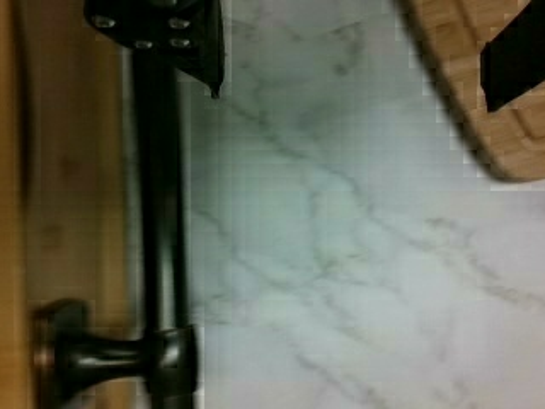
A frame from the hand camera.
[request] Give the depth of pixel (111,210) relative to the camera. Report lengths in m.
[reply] About 0.299 m.
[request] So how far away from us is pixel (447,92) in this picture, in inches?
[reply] 12.0 in, roughly.
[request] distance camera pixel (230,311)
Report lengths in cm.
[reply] The depth is 31.5 cm.
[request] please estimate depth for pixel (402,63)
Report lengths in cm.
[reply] Its depth is about 31.6 cm.
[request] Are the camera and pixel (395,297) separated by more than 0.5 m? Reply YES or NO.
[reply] NO
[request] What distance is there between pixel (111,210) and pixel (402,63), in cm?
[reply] ~19.2 cm
